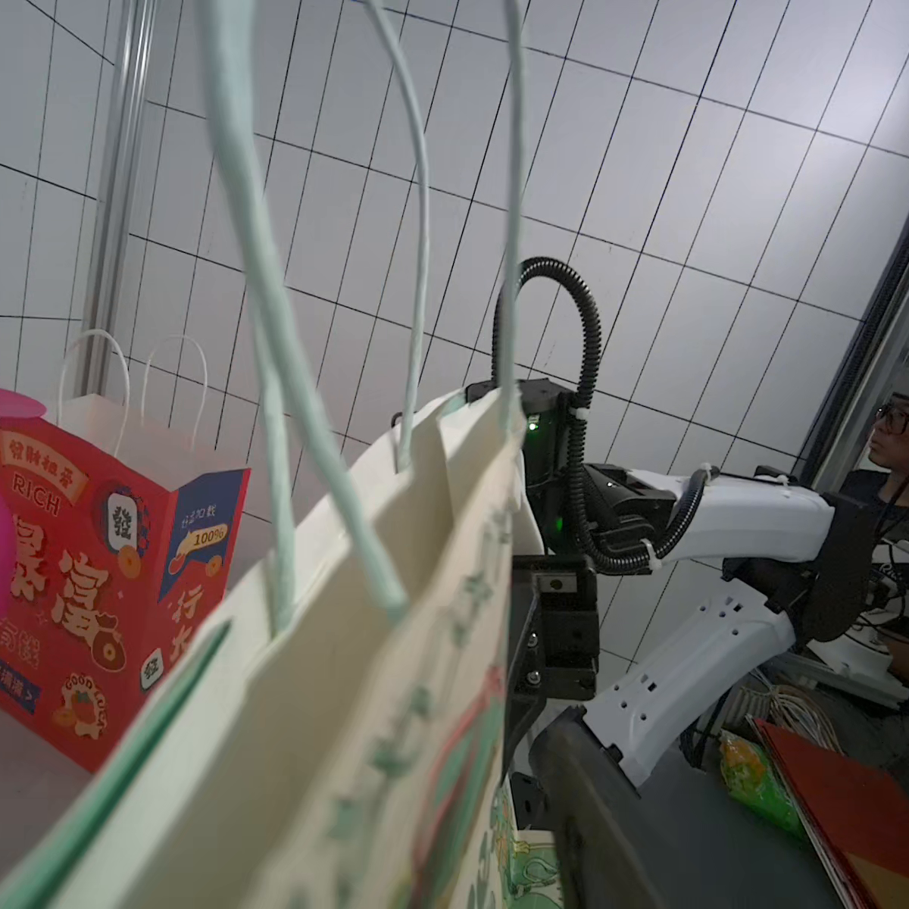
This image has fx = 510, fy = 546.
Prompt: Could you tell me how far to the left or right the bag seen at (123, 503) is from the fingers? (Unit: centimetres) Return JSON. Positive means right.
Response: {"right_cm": -20.9}

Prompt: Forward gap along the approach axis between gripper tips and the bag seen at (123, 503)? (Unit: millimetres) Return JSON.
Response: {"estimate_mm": 281}

